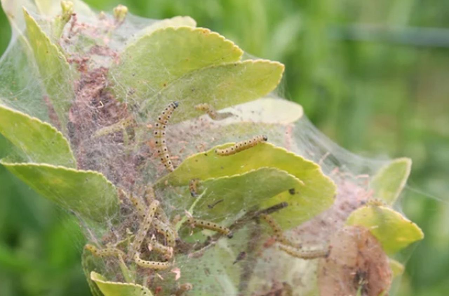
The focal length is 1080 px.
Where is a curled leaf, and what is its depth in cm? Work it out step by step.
Position in the image: (386, 226)
Endpoints: (352, 212), (421, 239)
Apparent size = √((421 - 352)² + (239 - 212)²) = 74 px
Physical size ≈ 1.9 cm
Depth = focal length × physical size / apparent size = 1080 × 1.9 / 74 = 27.7 cm
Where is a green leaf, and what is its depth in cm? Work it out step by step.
Position in the image: (256, 160)
Endpoints: (185, 160), (334, 193)
Apparent size = √((334 - 185)² + (193 - 160)²) = 153 px
Physical size ≈ 3.6 cm
Depth = focal length × physical size / apparent size = 1080 × 3.6 / 153 = 25.4 cm
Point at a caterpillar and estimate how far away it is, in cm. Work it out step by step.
Position in the image: (161, 135)
Endpoints: (167, 169), (171, 102)
Apparent size = √((171 - 167)² + (169 - 102)²) = 67 px
Physical size ≈ 1.5 cm
Depth = focal length × physical size / apparent size = 1080 × 1.5 / 67 = 24.2 cm
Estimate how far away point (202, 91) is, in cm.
25.4
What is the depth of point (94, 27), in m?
0.28
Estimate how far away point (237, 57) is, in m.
0.25
